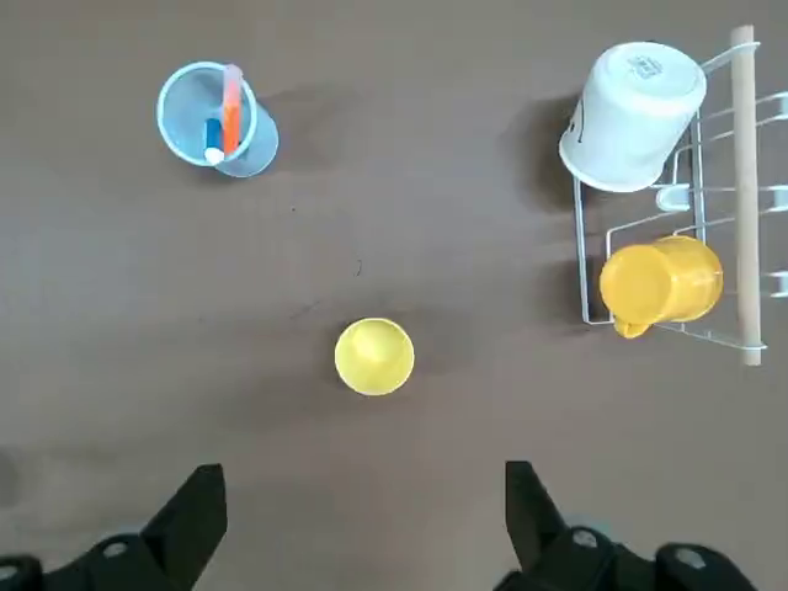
Input: If you slide a sheet of paper up over the printed photo from its bottom edge, which of the blue cup seen at [190, 97] or the yellow IKEA cup seen at [666, 280] gets hidden first?
[A] the blue cup [B] the yellow IKEA cup
Output: B
Input: Suppose a straight sweep across the picture passes the yellow IKEA cup seen at [666, 280] and then the blue cup seen at [190, 97]. Does it end on the left or right side?
[A] right [B] left
Output: B
Input: If you widened the canvas to add room next to the yellow IKEA cup seen at [666, 280] on the side away from the blue cup seen at [190, 97], which edge would you extend, right or left?
[A] left [B] right
Output: B
